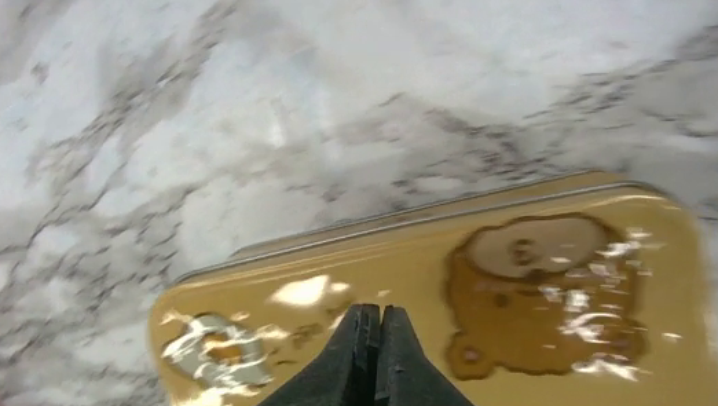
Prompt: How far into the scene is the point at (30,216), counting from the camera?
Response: approximately 28.2 centimeters

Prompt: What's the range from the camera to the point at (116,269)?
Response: approximately 27.6 centimeters

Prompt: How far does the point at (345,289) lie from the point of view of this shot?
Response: approximately 18.7 centimeters

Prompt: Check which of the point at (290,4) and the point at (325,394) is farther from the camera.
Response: the point at (290,4)

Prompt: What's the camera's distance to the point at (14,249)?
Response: approximately 28.7 centimeters

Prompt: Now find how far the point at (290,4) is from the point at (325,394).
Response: approximately 18.7 centimeters

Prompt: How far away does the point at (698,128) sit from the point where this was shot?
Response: approximately 21.2 centimeters

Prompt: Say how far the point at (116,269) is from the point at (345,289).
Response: approximately 13.8 centimeters

